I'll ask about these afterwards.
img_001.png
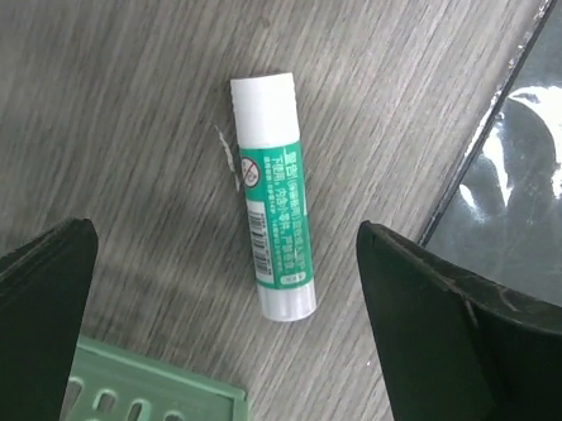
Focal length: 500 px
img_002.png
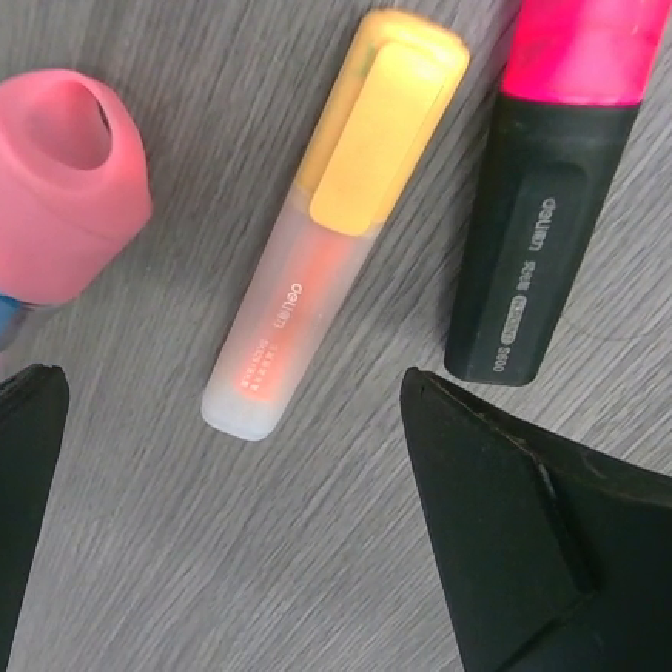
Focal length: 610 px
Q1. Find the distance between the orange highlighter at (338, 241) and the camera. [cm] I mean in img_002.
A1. 13.7 cm

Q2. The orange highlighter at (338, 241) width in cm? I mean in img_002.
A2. 2.2 cm

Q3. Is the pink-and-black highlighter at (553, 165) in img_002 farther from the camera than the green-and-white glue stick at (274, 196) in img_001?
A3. no

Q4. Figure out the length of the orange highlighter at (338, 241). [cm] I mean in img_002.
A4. 11.5 cm

